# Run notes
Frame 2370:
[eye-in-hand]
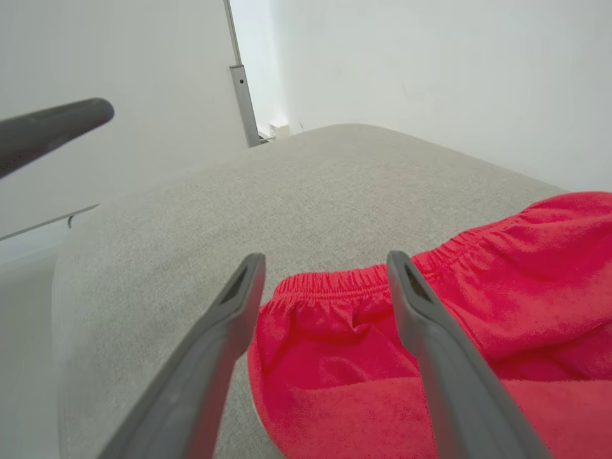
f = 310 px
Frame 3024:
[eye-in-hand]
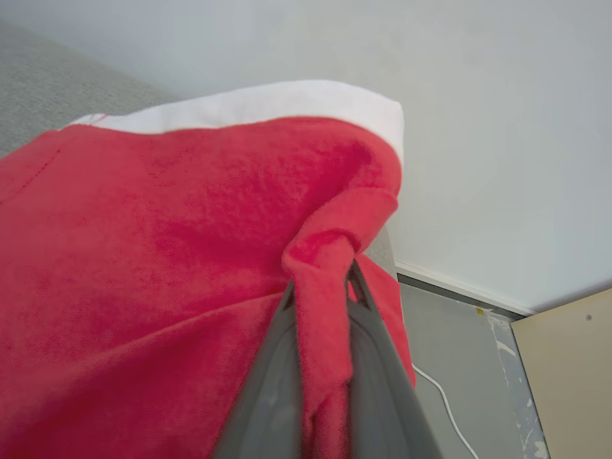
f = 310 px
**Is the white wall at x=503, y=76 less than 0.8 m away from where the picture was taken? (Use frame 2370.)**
Yes

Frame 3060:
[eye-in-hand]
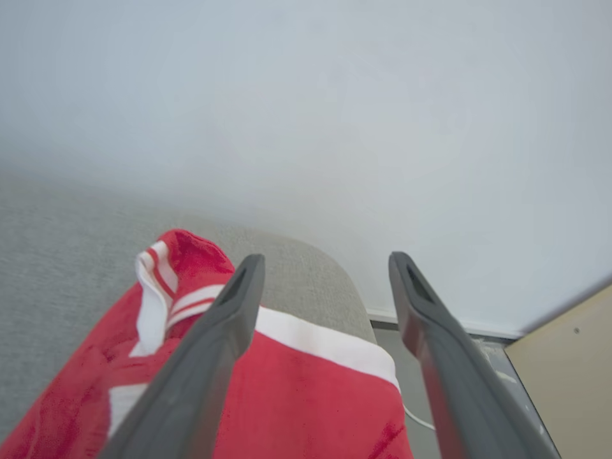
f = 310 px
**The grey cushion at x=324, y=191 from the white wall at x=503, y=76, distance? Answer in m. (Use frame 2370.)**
0.381 m

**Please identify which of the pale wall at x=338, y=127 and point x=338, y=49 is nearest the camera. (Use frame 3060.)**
Point x=338, y=49

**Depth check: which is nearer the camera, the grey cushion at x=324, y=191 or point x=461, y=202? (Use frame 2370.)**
Point x=461, y=202

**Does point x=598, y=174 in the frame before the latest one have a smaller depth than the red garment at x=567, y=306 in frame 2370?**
No

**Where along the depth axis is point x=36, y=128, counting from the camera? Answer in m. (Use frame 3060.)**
0.352 m

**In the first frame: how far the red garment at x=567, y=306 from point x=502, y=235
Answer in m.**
0.050 m

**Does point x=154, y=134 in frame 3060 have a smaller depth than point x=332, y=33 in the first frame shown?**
Yes

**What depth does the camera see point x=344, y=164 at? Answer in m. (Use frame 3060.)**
0.405 m

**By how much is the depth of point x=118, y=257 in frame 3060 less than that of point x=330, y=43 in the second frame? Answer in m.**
0.118 m

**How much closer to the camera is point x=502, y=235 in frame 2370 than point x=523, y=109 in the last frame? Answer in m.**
0.199 m

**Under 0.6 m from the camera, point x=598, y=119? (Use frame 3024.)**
Yes

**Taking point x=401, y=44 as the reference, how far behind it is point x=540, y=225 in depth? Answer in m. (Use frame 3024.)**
0.177 m

